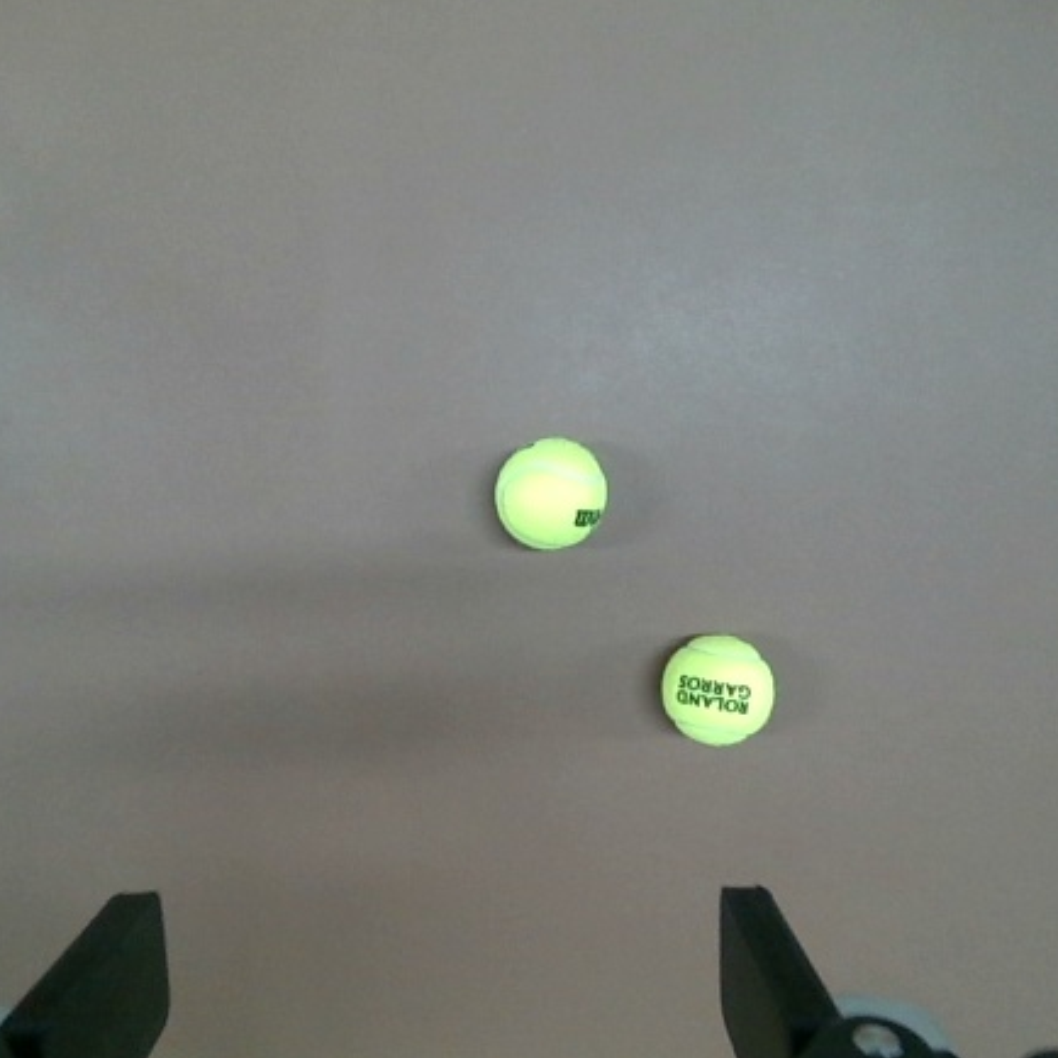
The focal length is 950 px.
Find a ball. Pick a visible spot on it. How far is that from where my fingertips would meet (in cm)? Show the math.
Where the fingertips would meet: at (443, 905), depth ≈ 16.4 cm
Ball: at (552, 486), depth ≈ 55.5 cm
Forward = object depth - fingertip depth = 55.5 - 16.4 = 39.1 cm
Right of the fingertips ≈ 3.8 cm
Down from the fingertips ≈ -10.4 cm
Total distance = √(forward² + right² + down²) = √(39.1² + 3.8² + (-10.4)²) = 40.6 cm
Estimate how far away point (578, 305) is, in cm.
59.5
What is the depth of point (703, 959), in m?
0.656
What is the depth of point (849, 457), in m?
0.601
